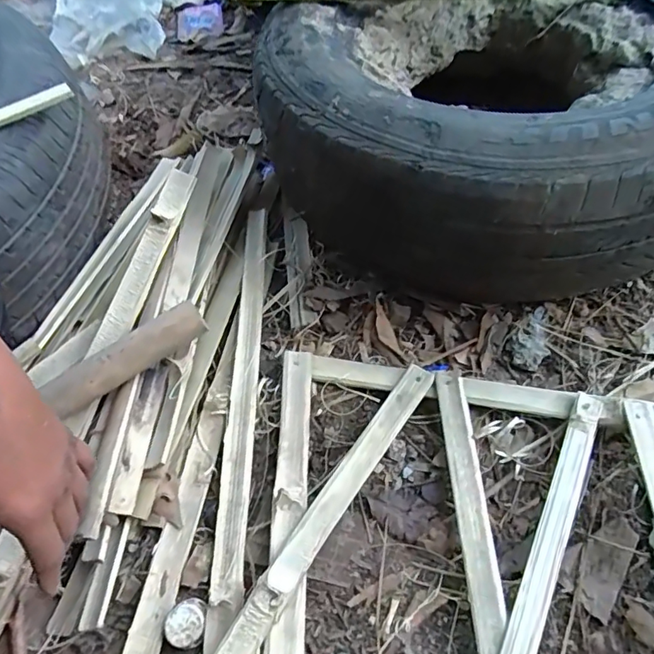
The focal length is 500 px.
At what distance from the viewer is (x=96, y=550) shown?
0.444 m

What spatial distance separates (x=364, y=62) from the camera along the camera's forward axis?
2.020 feet

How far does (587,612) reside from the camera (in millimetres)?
405

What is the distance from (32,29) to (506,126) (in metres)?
0.637

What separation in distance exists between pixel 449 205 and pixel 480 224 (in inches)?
1.32

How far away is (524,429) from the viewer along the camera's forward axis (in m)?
0.493

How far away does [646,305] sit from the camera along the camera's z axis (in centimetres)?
55.8

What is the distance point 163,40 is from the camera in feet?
3.475

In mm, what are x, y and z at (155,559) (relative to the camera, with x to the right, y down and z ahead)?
(-157, 214, 468)

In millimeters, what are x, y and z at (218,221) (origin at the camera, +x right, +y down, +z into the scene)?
(-135, -132, 657)

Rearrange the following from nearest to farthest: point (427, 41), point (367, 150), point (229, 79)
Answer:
point (367, 150), point (427, 41), point (229, 79)

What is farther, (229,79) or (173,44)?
(173,44)

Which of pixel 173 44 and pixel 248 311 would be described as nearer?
pixel 248 311

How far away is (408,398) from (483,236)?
176 millimetres

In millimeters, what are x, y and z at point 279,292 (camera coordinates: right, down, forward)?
(-57, -41, 628)

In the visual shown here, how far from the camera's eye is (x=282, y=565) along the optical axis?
0.427m

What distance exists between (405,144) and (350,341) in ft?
0.726

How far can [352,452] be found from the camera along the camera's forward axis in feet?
1.571

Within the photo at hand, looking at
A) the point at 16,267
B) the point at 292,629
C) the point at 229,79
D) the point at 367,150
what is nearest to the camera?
the point at 292,629

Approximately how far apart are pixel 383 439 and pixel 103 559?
26.8cm

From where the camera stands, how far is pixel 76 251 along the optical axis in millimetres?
642

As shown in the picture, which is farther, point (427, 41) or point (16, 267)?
point (427, 41)

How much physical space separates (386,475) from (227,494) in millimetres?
157
